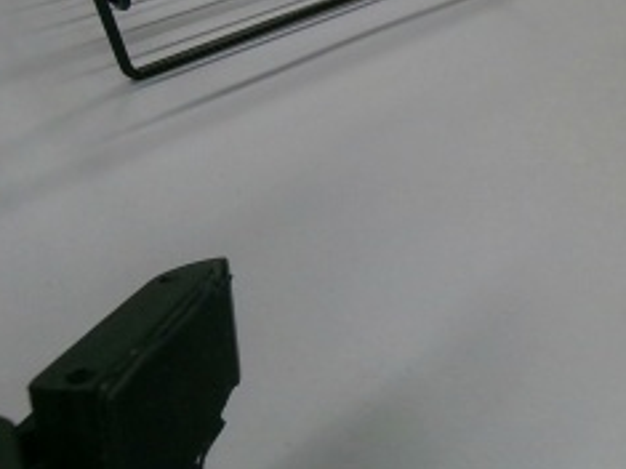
Estimate the camera's range to the spot at (185, 185).

0.201 m

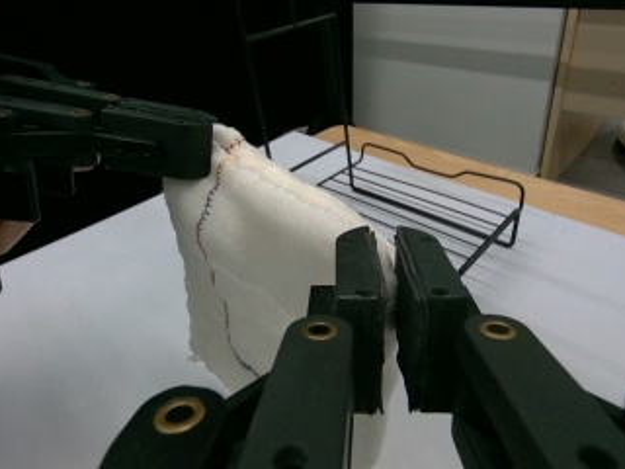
Estimate the camera's range to the spot at (350, 225).

0.129 m

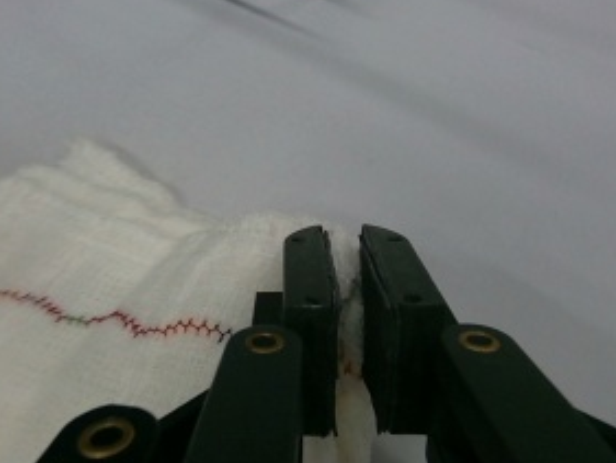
Estimate the camera's range to the cloth near (55, 290).

0.117 m

